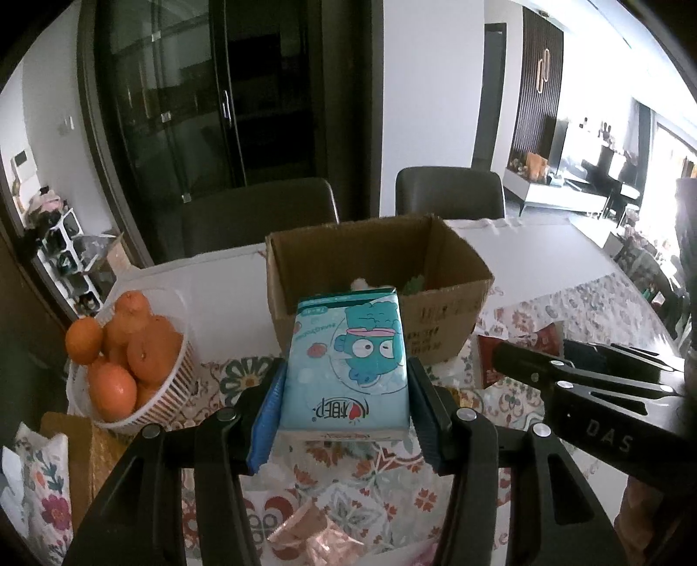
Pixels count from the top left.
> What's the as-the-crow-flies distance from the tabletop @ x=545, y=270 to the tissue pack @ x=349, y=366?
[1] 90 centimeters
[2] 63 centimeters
[2]
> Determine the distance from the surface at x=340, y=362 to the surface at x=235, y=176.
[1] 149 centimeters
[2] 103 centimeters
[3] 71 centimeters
[1]
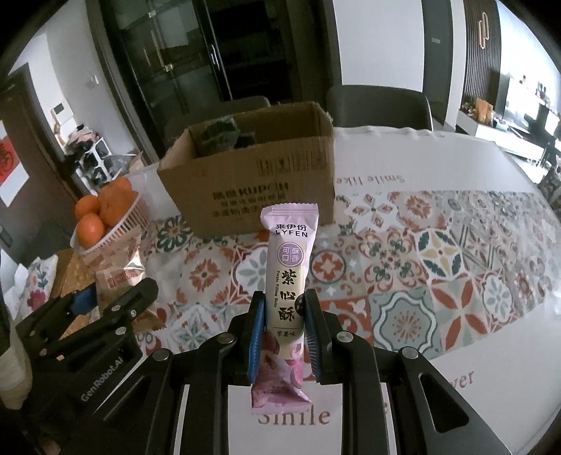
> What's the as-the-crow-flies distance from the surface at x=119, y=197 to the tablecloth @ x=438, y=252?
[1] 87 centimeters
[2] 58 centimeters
[2]
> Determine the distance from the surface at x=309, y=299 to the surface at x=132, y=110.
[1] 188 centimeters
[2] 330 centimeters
[1]
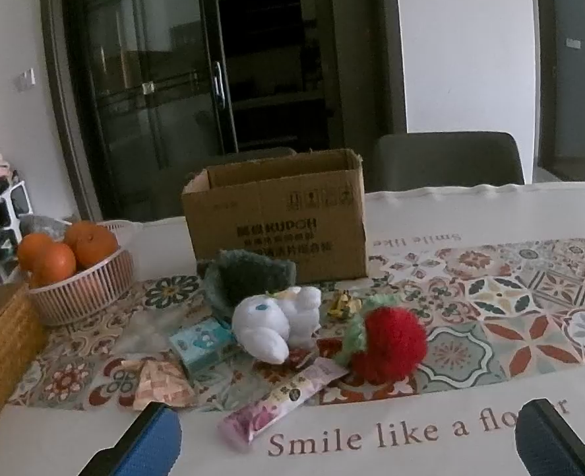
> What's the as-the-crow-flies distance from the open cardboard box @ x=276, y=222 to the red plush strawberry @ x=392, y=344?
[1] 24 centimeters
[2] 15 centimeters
[1]
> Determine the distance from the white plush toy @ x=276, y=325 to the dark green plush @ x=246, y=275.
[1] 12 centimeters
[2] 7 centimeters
[1]
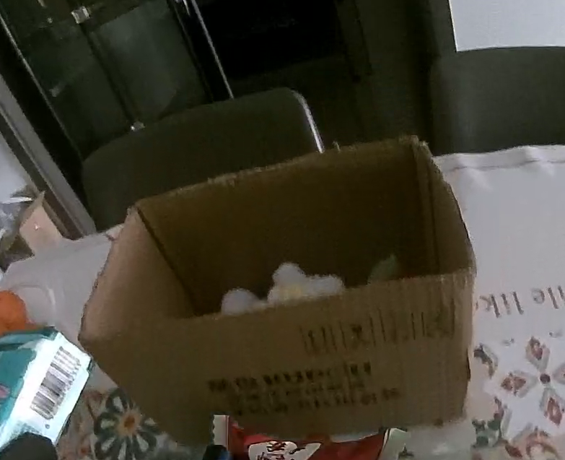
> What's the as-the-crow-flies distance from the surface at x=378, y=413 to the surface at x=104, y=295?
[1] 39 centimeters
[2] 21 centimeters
[2]
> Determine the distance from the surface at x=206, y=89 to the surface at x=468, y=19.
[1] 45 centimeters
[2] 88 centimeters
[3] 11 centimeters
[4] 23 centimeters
[2]
